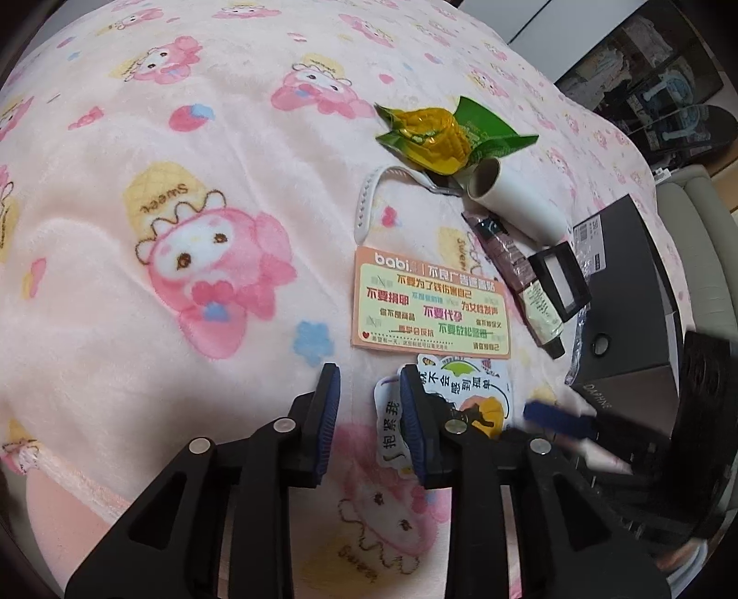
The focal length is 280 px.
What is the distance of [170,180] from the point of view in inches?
4.27

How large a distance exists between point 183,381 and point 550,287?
0.265 metres

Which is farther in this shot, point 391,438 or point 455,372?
point 455,372

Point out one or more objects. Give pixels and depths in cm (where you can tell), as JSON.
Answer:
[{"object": "pink cartoon blanket", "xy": [162, 161], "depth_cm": 10.9}, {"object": "dark shoebox", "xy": [618, 295]}, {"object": "black square compact", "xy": [561, 281]}, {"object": "orange printed card", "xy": [431, 304], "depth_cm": 15.5}, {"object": "pale cushion", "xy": [692, 240]}, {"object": "white strap", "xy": [369, 203], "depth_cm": 16.2}]

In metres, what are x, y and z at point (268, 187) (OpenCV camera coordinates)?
(-0.054, -0.062, 0.140)

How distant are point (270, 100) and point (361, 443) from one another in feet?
0.729

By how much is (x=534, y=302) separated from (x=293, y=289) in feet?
0.611

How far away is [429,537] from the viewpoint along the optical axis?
108 millimetres

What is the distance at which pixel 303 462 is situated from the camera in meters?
0.067

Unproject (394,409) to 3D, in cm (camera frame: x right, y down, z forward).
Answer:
(1.3, 5.2, 12.8)

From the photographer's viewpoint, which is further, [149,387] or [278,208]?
[278,208]

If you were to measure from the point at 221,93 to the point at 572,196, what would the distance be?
1.461ft

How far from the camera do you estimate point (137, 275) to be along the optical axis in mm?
92

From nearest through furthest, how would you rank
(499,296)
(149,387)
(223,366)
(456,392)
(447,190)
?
1. (149,387)
2. (223,366)
3. (456,392)
4. (499,296)
5. (447,190)

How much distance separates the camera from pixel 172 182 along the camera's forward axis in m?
0.109

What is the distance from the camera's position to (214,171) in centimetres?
12.6

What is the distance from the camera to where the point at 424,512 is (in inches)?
4.58

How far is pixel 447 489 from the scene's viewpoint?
127 millimetres
